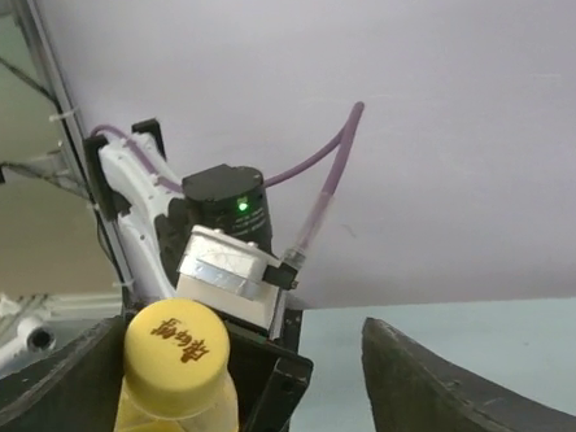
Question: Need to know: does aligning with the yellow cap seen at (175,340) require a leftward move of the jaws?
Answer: Yep

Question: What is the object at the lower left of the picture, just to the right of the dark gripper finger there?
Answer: It is a container with a round yellow cap that has dark handwritten characters on it.

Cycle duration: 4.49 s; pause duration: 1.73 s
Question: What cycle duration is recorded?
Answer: The recorded cycle duration is 4.49 s.

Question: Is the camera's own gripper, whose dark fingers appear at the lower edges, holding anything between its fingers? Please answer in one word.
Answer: Unsure

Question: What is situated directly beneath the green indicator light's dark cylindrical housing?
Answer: A silver and white block-shaped component is beneath the dark cylindrical housing.

